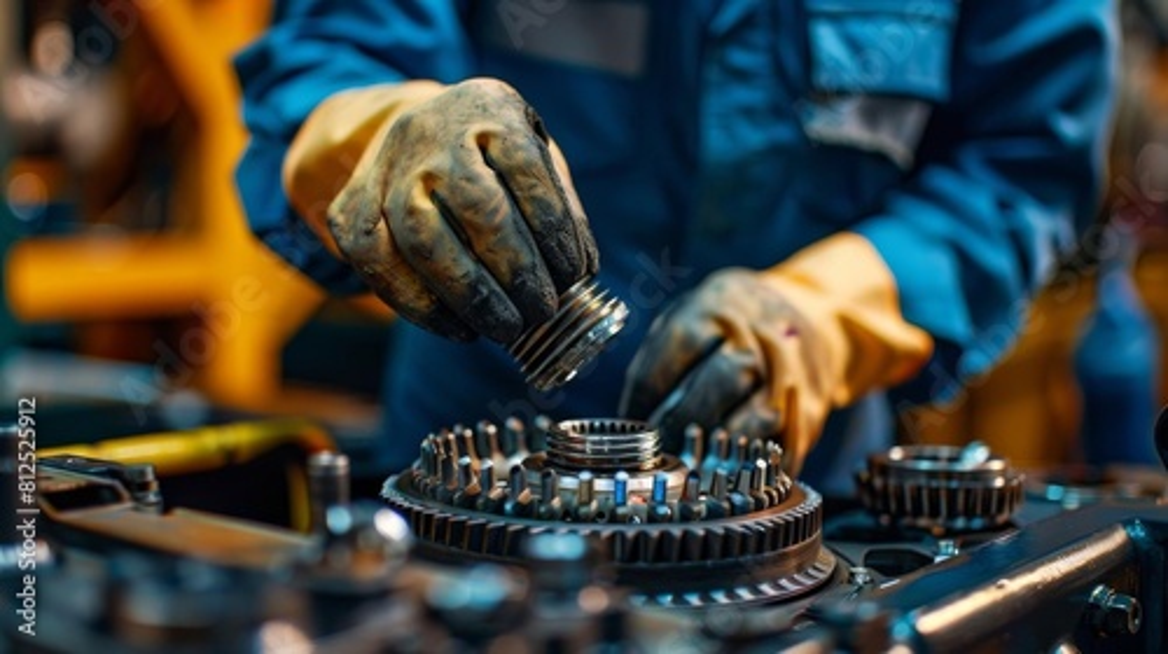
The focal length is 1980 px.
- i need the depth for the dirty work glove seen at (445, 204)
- 95.4 cm
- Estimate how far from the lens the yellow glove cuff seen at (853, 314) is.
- 121.6 cm
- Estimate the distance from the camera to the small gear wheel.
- 100.6 cm
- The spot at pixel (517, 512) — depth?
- 86.7 cm
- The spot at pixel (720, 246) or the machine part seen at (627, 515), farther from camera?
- the spot at pixel (720, 246)
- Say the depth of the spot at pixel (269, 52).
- 129.6 cm
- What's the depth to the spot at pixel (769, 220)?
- 138.7 cm
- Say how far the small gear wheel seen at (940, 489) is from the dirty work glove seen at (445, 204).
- 29.0 cm
